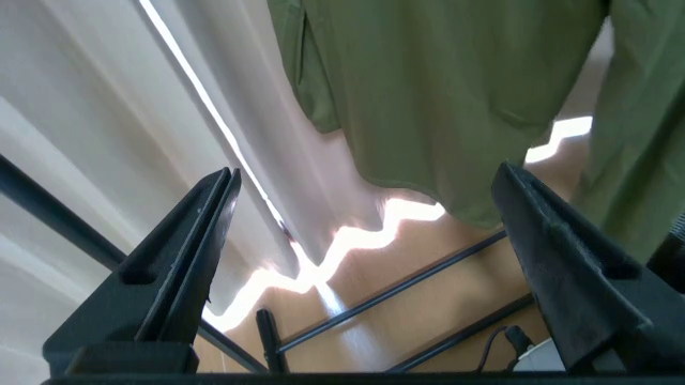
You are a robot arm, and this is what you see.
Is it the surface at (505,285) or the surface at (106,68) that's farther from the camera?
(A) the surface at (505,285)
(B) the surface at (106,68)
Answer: A
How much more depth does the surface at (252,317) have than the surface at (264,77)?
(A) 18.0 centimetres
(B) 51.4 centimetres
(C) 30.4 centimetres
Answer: C
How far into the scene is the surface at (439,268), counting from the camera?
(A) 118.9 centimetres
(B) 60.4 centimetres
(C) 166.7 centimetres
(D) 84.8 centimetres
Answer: D
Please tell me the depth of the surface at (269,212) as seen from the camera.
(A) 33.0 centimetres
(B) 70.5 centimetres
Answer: B
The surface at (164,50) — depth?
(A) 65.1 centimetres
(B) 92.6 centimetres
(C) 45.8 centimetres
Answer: C
